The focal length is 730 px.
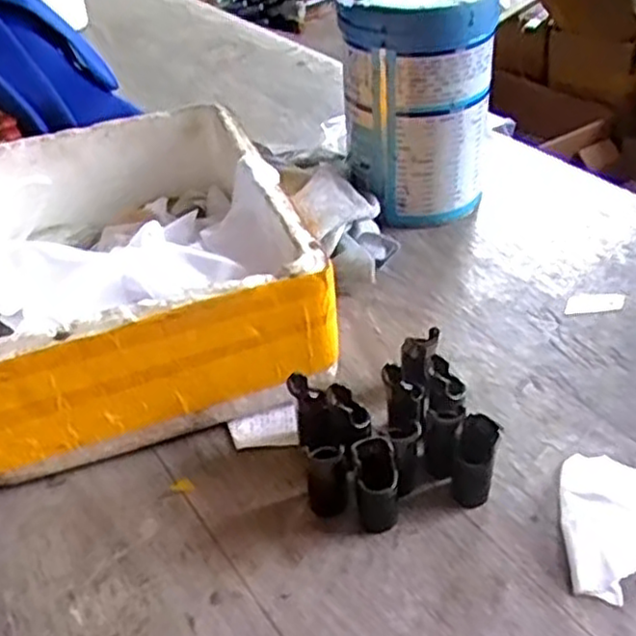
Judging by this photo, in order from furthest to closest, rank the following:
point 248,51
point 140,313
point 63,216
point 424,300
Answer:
point 248,51 > point 63,216 > point 424,300 > point 140,313

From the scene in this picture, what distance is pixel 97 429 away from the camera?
43.8 cm

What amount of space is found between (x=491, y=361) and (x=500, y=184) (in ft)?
1.281

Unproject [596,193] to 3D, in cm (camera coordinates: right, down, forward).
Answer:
(27.7, -12.4, 71.9)

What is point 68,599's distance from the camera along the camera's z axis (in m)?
0.387

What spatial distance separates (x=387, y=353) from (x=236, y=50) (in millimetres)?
667

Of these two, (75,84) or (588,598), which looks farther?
(75,84)

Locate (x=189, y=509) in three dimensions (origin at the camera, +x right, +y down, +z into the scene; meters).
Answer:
(-0.075, 0.112, 0.428)

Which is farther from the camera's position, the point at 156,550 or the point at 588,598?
the point at 156,550

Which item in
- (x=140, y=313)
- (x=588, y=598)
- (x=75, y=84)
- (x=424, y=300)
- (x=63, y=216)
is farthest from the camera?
(x=75, y=84)

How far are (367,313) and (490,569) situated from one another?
22.9 centimetres

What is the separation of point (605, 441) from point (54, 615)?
12.94 inches

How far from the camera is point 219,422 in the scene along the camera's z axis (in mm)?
472

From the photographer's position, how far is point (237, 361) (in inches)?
17.49

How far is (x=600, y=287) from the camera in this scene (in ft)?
1.851

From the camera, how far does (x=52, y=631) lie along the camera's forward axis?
37.3 cm

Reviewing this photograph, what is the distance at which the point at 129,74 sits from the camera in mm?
1014

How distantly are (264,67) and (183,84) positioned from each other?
109mm

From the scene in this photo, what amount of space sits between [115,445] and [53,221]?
255 mm

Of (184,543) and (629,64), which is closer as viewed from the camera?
(184,543)

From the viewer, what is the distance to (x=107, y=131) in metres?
0.612

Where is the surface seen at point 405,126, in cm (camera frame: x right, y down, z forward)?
(7.2, -15.7, 59.9)

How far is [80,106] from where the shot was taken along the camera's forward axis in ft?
2.362
